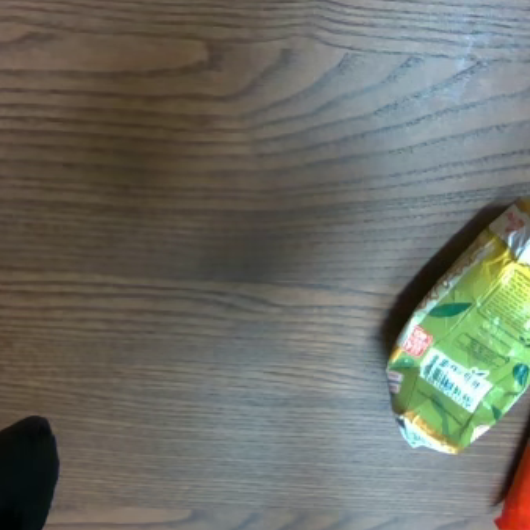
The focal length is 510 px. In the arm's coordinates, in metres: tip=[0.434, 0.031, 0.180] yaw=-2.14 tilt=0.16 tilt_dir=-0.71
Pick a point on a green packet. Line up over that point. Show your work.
Green packet: at (493, 317)
Where the gripper would land: (307, 225)
Gap right in the image ≈ 0.089 m
Gap up in the image ≈ -0.035 m
Image right, in the arm's axes = (cos(yaw), sin(yaw)) = (cos(-2.14), sin(-2.14)) = (-0.539, -0.842)
Image up, in the arm's axes = (-sin(yaw), cos(yaw)) = (0.842, -0.539)
Move = gap right × image right + gap up × image up = 0.089 × (-0.539, -0.842) + (-0.035) × (0.842, -0.539) = (-0.077, -0.056) m
Target = tip + move = (0.434, 0.031) + (-0.077, -0.056) = (0.357, -0.025) m
Distance to move = √((-0.077)² + (-0.056)²) = 0.095 m
Lined up before the move (within 0.02 m)? 0.095 ≥ 0.02, so no
